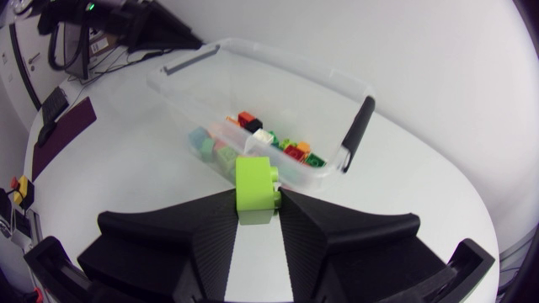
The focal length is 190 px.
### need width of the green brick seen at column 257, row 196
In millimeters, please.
19 millimeters

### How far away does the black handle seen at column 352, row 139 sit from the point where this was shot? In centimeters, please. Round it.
15 centimeters

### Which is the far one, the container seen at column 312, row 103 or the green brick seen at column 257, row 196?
The container

